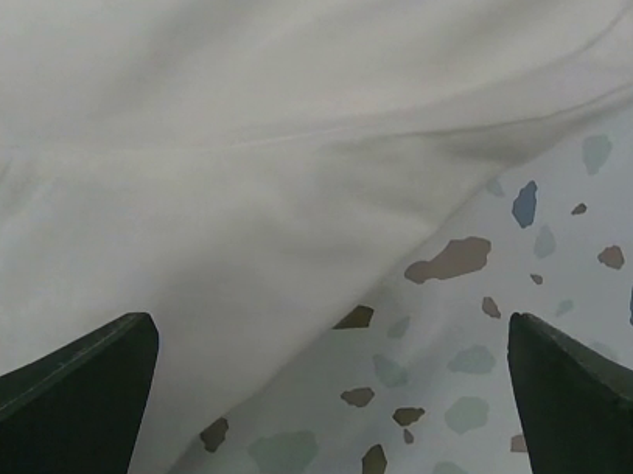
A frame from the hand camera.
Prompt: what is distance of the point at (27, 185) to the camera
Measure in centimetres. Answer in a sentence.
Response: Looking through the camera, the point at (27, 185) is about 16.3 centimeters away.

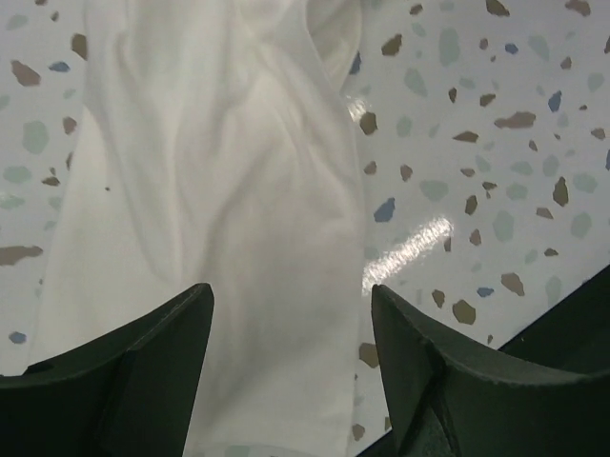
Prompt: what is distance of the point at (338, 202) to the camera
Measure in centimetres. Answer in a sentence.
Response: Looking through the camera, the point at (338, 202) is about 24.8 centimeters away.

